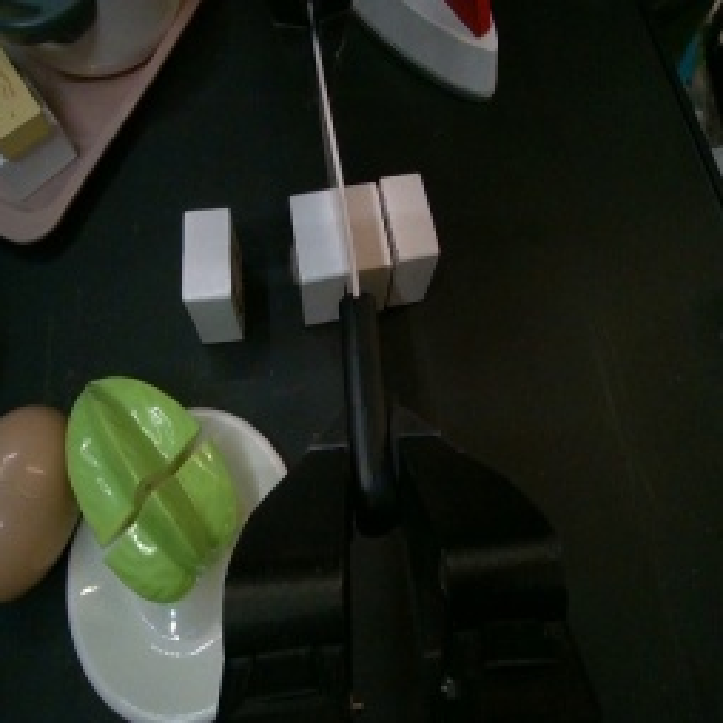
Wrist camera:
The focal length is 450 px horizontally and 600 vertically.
How far from the split green fruit located at <146, 476> is the white plate located at <112, 610>? -> 51mm.
Tell me if the spot at pixel <621, 411> is nearer to the camera than 550mm. -> Yes.
Distance of the spot at pixel <109, 502> from the lens? -> 158mm.
Find the real distance, not the image one, between the spot at pixel <135, 362> and the spot at pixel <109, 502>. -> 67mm.
So how far away from us is the white plate located at <112, 610> in this picture? -> 175mm.
